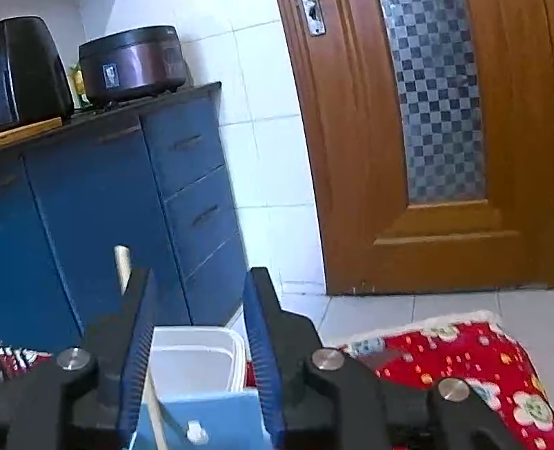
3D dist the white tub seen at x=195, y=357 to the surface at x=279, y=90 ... 3.6 feet.
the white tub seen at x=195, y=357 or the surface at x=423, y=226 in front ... The white tub seen at x=195, y=357.
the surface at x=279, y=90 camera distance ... 4.2 feet.
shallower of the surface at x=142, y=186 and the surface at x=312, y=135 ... The surface at x=142, y=186.
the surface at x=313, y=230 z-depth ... 4.8 feet.
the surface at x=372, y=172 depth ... 4.2 feet.
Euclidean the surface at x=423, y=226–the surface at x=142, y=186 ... 2.8 feet.
